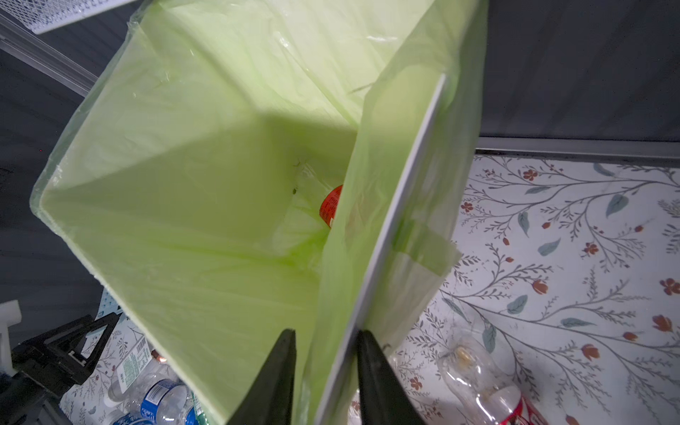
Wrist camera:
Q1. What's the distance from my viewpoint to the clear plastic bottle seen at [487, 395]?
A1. 0.297 m

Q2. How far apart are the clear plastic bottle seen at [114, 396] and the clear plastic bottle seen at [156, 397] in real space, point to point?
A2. 0.141 m

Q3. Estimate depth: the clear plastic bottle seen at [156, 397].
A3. 0.421 m

